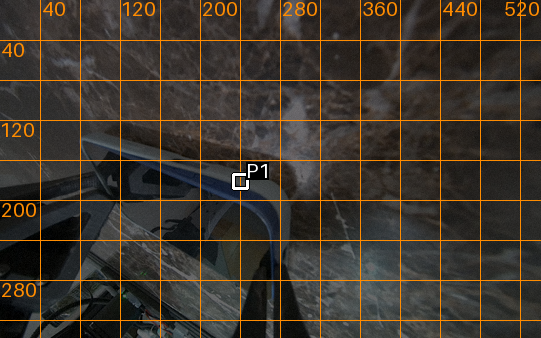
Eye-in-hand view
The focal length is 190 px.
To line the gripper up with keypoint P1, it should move 0.5 inches left and 1.7 inches up.
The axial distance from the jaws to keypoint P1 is 0.5 inches.
